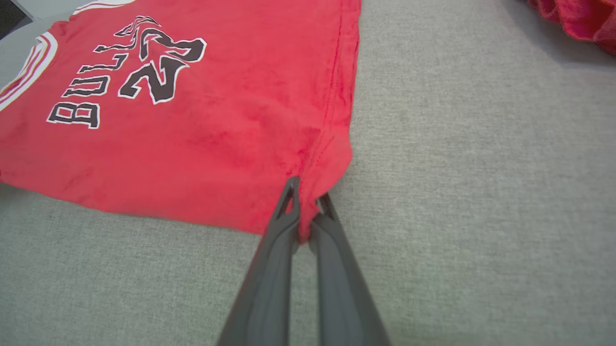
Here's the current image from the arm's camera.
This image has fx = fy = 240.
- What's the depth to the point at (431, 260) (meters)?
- 0.12 meters.
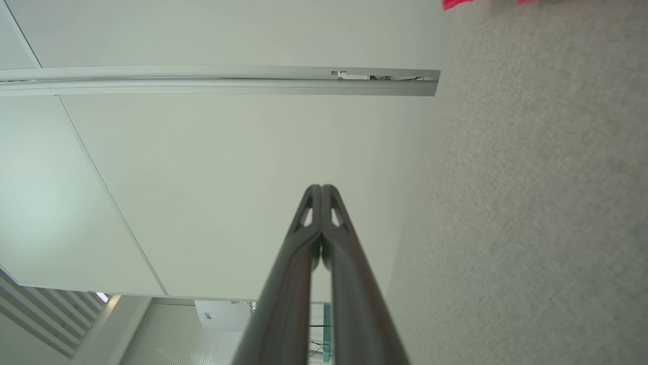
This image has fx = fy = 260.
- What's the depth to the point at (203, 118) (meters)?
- 0.73 meters.
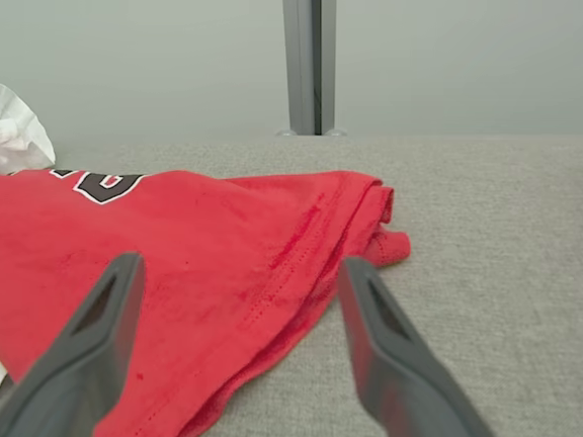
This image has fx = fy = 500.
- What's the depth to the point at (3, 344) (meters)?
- 0.18 meters.
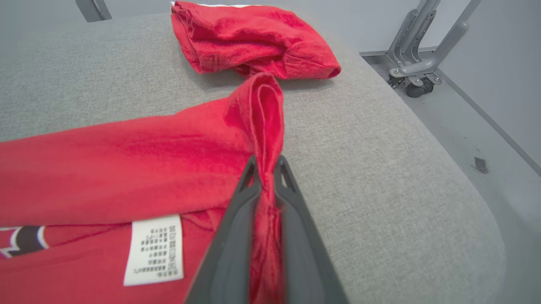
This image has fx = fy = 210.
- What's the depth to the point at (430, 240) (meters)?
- 0.13 meters.
